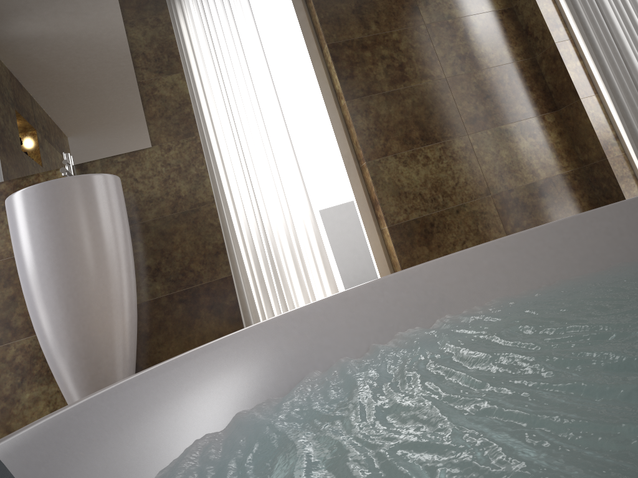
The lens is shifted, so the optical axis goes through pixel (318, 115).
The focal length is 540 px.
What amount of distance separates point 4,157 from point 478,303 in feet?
7.39

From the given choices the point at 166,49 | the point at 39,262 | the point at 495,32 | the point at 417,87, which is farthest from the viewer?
the point at 495,32

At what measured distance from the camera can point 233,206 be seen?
2643 millimetres

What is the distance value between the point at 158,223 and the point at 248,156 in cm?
54

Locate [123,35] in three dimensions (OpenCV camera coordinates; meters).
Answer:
(-1.03, -0.42, 2.84)

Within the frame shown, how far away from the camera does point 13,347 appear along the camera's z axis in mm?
2311

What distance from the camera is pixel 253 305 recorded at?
2.49 m

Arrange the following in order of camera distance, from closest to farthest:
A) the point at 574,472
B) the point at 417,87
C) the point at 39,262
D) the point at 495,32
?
1. the point at 574,472
2. the point at 39,262
3. the point at 417,87
4. the point at 495,32

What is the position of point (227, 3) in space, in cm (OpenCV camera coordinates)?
(-51, -62, 299)

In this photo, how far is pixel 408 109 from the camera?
120 inches

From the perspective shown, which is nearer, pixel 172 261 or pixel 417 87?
pixel 172 261

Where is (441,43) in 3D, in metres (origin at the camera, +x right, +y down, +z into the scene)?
(0.73, -0.43, 3.22)

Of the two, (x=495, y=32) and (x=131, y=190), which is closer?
(x=131, y=190)

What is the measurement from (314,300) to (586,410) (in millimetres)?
2152

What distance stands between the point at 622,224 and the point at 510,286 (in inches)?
12.8

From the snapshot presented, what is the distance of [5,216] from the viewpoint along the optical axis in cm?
246

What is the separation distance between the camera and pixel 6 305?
2.36 m

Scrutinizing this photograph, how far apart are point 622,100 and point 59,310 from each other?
107 inches

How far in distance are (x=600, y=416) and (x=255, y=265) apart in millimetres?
2179

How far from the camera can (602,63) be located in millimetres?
2776

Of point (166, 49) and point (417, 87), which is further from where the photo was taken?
point (417, 87)

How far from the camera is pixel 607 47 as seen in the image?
273cm

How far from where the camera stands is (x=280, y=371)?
1060mm
